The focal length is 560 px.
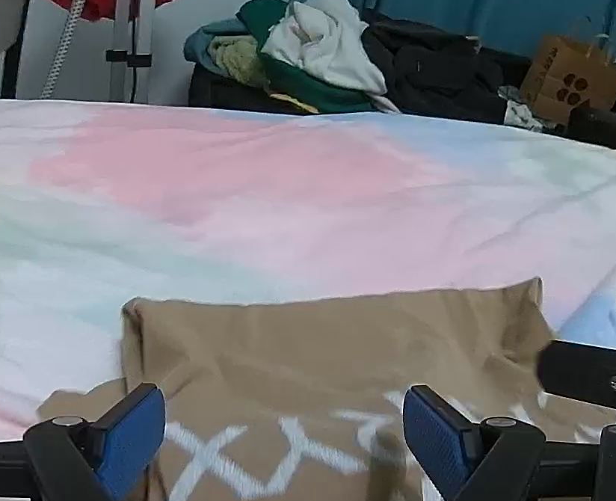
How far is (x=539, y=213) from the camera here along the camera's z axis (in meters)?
0.582

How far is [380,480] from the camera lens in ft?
0.753

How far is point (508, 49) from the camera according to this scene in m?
1.801

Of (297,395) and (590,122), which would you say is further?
(590,122)

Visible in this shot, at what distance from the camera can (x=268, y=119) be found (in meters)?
0.628

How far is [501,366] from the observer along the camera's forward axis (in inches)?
11.46

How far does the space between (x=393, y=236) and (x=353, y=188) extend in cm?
8.0

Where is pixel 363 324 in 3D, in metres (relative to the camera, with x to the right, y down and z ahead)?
(0.032, 0.042, 0.315)

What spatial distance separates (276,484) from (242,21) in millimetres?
1426

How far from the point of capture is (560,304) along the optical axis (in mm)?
435

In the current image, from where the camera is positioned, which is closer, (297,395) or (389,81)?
(297,395)

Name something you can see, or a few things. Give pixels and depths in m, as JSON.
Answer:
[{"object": "paper bag", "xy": [573, 84], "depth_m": 1.640}, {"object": "pastel bedspread", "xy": [131, 204], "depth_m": 0.425}]

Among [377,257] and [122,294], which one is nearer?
[122,294]

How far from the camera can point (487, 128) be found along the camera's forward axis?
0.757m

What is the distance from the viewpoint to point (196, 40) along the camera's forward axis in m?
1.414

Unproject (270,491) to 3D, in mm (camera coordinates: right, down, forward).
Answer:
(-16, 104, 224)

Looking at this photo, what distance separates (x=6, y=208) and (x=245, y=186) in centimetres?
20.7

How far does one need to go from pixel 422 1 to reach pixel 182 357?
1696 millimetres
